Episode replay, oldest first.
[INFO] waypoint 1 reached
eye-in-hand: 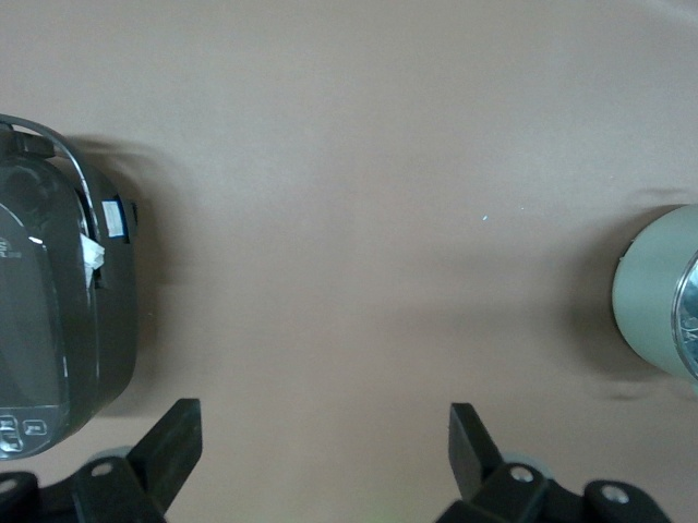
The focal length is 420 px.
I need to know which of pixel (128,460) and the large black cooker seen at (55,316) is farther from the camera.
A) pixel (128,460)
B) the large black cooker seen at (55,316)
B

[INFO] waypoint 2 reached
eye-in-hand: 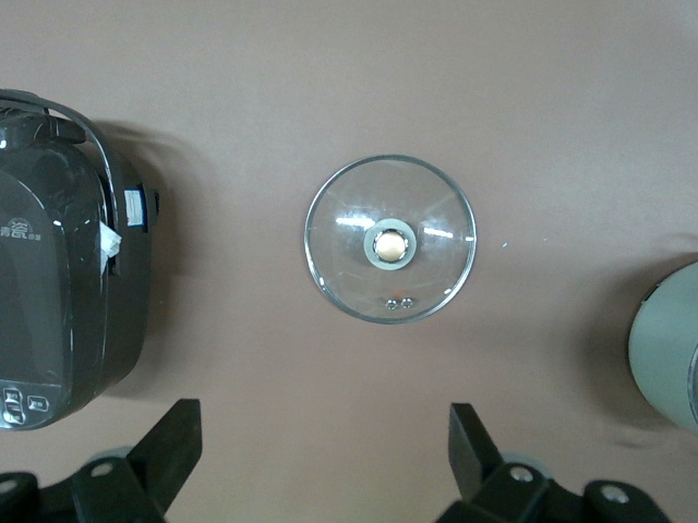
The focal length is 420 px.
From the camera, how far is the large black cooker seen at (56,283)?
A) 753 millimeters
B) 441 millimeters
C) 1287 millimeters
B

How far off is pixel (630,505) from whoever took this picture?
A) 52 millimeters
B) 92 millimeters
B

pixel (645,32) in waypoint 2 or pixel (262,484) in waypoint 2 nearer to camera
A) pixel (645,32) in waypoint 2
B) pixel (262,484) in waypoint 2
A

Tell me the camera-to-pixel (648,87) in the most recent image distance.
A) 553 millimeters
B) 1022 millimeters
A

